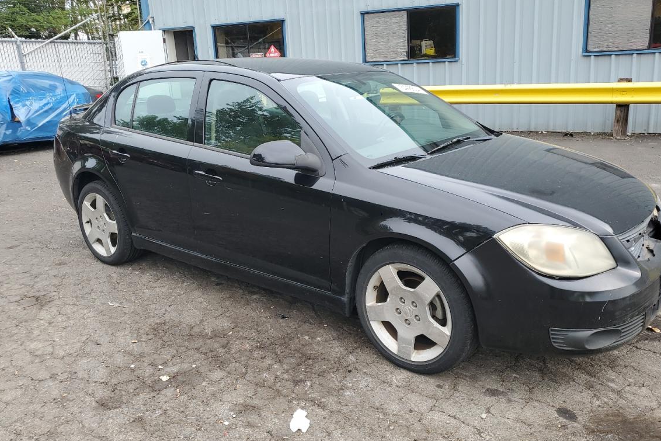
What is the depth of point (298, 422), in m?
2.820
